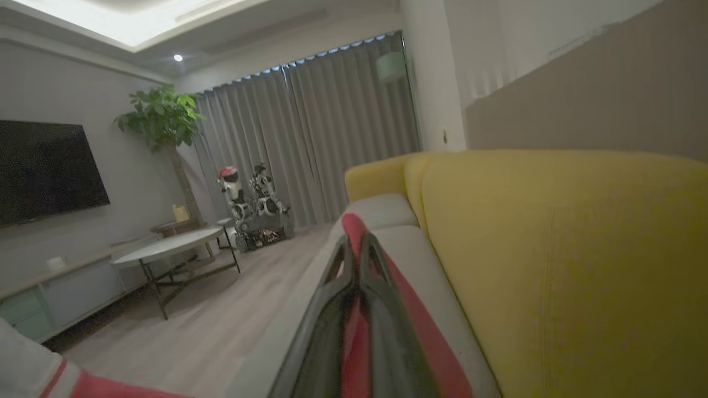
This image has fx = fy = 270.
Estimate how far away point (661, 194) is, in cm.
29.2
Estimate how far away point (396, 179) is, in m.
2.65
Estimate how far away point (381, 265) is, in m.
0.09
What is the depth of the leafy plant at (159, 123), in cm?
273.1
